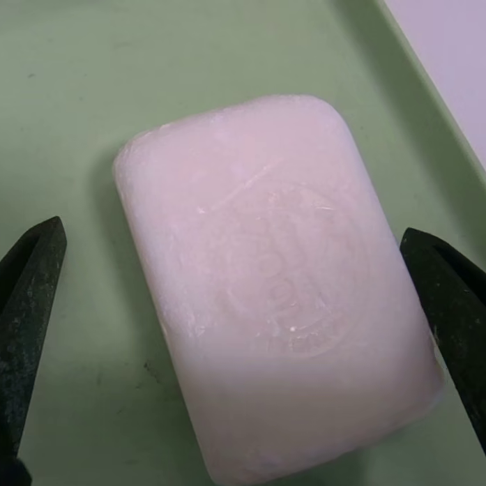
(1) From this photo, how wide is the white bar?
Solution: about 0.057 meters
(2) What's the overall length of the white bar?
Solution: about 0.081 meters
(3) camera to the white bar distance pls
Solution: about 0.099 meters
